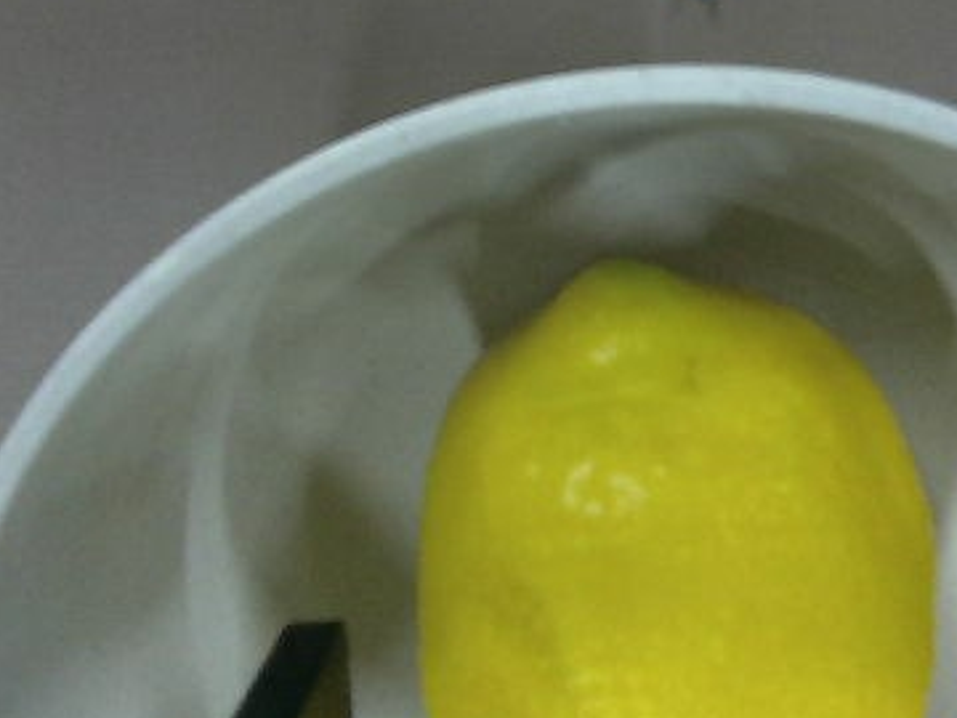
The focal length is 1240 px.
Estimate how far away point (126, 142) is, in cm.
18.7
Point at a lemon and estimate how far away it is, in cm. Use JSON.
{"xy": [679, 570], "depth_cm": 14.2}
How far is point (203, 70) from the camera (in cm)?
18.5
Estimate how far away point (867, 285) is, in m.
0.188
